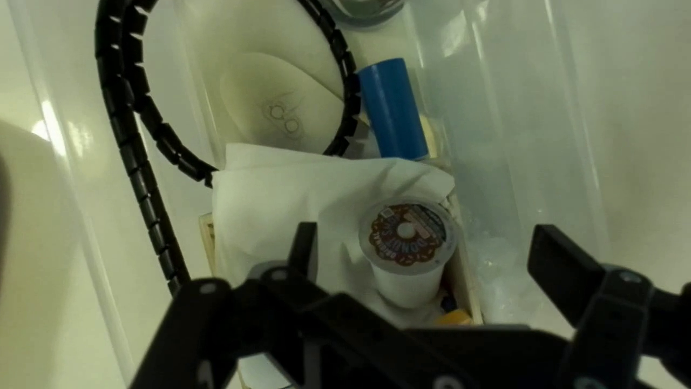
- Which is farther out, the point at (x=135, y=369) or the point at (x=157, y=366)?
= point at (x=135, y=369)
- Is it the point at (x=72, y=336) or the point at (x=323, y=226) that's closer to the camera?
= point at (x=323, y=226)
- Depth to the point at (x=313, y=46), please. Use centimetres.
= 25.3
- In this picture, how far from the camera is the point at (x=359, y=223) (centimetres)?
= 20.9
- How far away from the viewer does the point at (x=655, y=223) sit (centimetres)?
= 27.7
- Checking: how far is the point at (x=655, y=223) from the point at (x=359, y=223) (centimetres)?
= 21.9
